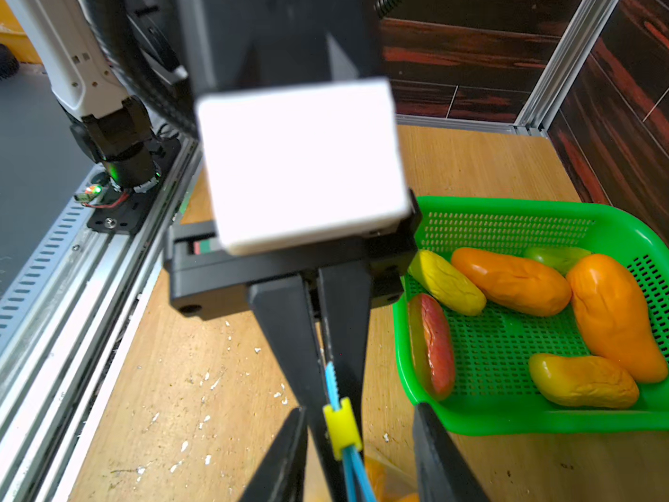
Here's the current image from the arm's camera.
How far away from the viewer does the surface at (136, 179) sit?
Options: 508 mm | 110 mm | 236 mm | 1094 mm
508 mm
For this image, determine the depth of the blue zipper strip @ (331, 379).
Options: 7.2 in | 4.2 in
4.2 in
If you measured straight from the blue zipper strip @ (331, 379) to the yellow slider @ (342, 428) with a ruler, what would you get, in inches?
0.5 in
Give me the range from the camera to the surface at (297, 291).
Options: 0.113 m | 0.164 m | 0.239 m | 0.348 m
0.113 m
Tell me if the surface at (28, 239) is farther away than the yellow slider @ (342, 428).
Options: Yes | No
Yes
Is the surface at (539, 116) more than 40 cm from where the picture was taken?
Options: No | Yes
Yes
